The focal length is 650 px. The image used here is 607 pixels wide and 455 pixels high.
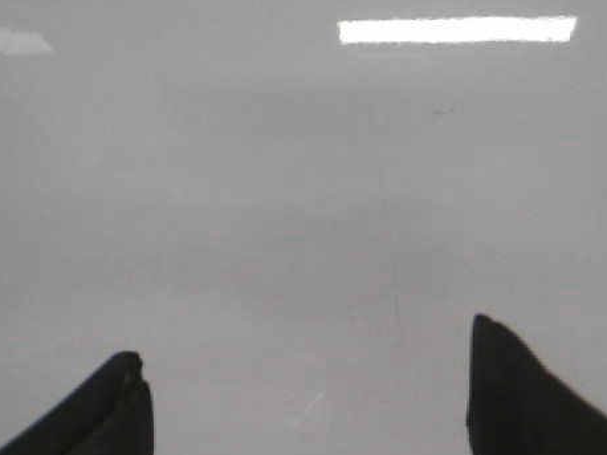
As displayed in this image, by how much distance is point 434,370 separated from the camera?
1.081ft

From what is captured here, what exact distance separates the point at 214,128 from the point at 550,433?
0.253m

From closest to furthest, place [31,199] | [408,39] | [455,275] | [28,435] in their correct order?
[28,435] → [408,39] → [455,275] → [31,199]

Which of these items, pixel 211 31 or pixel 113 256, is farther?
pixel 113 256

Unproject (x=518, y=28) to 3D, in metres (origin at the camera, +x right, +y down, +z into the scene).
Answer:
(0.093, -0.086, 0.283)

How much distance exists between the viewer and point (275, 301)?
0.332m

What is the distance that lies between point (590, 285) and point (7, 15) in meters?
0.305

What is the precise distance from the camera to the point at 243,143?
314 mm

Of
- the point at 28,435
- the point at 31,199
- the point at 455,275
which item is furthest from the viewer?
the point at 31,199

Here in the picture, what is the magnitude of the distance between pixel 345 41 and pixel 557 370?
18.7 centimetres

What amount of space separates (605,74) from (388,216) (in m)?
0.112

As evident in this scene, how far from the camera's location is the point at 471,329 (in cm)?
32.1

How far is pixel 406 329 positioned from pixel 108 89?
0.188 meters

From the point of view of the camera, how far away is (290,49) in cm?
30.0

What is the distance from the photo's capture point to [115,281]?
1.123 ft

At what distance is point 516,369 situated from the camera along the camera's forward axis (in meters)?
0.100

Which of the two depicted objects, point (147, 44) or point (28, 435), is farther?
point (147, 44)

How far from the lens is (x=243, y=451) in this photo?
358 mm

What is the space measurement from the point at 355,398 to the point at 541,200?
0.444ft

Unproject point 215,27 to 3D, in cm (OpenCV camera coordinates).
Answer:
(-4.1, -9.3, 30.2)

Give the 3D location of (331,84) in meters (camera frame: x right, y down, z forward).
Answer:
(0.013, -0.066, 0.301)

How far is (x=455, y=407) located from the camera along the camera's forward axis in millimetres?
333
